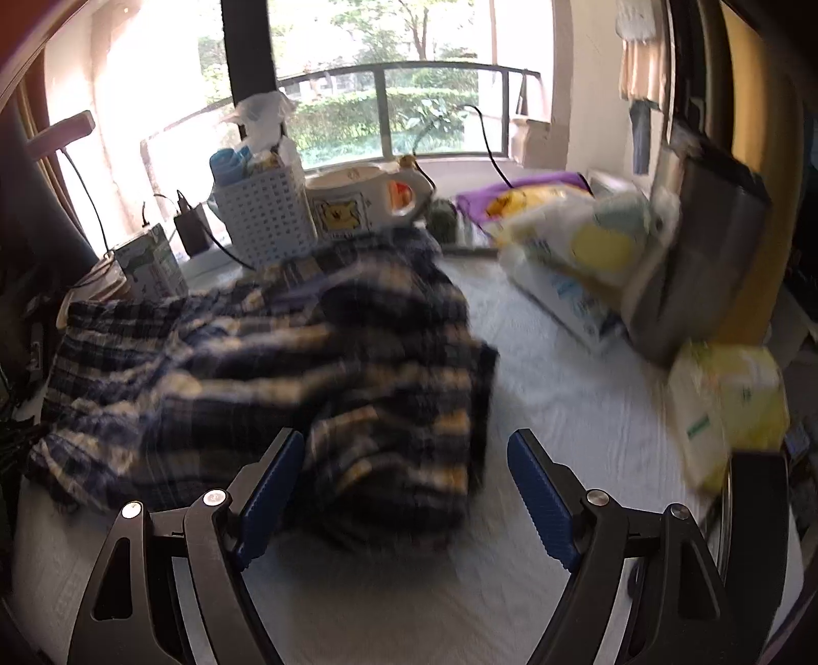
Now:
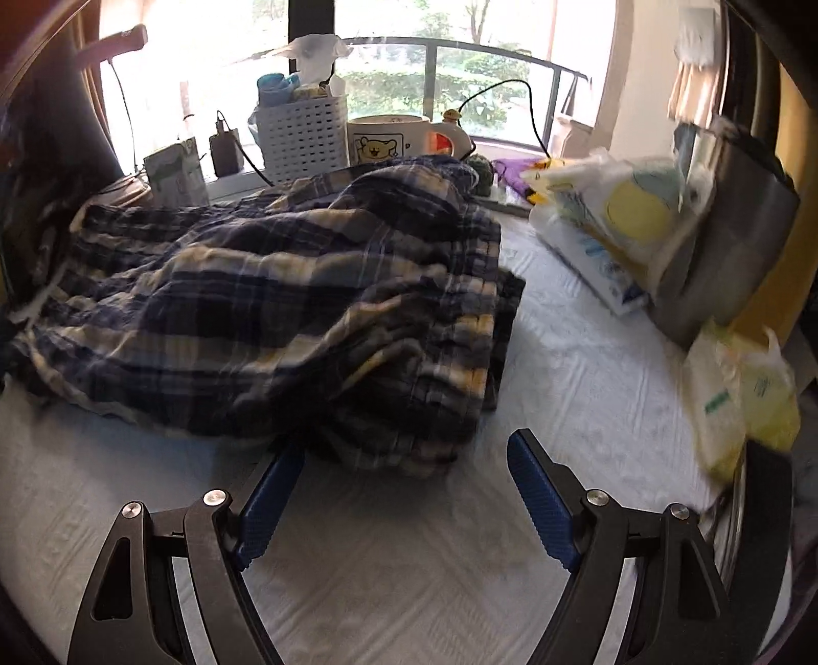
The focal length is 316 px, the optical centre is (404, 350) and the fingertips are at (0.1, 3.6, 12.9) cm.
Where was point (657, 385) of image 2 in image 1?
[640, 418]
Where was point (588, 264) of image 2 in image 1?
[561, 305]
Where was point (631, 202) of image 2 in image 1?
[596, 242]
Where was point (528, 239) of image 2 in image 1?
[500, 286]
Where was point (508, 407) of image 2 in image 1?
[495, 477]
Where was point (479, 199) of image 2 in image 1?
[445, 253]
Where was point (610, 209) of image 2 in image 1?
[575, 250]
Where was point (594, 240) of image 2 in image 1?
[564, 276]
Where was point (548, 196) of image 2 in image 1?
[514, 244]
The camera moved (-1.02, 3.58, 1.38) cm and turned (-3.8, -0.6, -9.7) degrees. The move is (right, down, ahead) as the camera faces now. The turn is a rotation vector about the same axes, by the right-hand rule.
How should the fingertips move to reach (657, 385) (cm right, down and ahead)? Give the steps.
Match in image 1: (640, 418)
Lens distortion: too large to triangulate
Depth ≈ 14.4 cm
Right of the camera ≈ 15.3 cm
Down from the camera ≈ 2.1 cm
From the fingertips = (right, down, depth) − fingertips = (15.3, 2.1, 14.4) − (0.1, 3.6, 12.9) = (15.2, -1.5, 1.5) cm
Would closing now pinch that exact spot? no
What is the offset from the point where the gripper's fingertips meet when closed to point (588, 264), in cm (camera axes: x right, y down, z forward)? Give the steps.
Match in image 1: (561, 305)
Lens distortion: too large to triangulate
Depth ≈ 19.8 cm
Right of the camera ≈ 13.5 cm
Down from the camera ≈ -6.4 cm
From the fingertips = (right, down, depth) − fingertips = (13.5, -6.4, 19.8) − (0.1, 3.6, 12.9) = (13.4, -10.0, 6.9) cm
Would closing now pinch that exact spot? no
